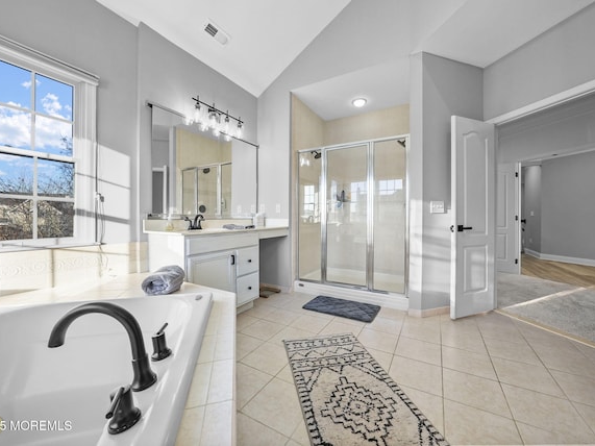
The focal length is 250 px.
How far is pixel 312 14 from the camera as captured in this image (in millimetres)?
2808

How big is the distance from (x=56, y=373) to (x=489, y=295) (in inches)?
137

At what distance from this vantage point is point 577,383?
4.84 ft

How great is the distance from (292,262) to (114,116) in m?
2.39

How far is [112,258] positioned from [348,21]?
349 centimetres

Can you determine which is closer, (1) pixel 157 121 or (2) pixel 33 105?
(2) pixel 33 105

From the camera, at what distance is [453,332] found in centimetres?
216

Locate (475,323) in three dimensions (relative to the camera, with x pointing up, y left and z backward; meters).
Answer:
(-0.97, -1.73, -2.35)

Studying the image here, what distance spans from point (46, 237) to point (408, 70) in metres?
3.64

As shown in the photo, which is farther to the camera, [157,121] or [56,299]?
[157,121]

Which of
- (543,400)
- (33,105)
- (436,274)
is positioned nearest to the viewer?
(543,400)

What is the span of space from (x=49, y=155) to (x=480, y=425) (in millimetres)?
3128

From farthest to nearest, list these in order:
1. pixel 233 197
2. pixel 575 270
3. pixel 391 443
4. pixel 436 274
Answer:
pixel 575 270 → pixel 233 197 → pixel 436 274 → pixel 391 443

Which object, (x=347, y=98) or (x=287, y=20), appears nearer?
(x=287, y=20)

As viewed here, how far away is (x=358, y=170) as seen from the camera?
129 inches

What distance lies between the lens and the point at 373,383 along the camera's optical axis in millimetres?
1492

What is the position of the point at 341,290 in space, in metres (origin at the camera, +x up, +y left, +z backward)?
(-0.85, -0.55, -3.08)

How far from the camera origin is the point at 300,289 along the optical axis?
3.31 metres

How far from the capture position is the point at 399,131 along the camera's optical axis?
3718 millimetres

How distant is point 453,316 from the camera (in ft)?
7.84

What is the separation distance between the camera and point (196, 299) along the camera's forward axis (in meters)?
1.40

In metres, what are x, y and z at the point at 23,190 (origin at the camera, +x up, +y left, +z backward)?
(0.22, 1.85, -1.69)

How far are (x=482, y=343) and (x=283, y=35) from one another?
372cm
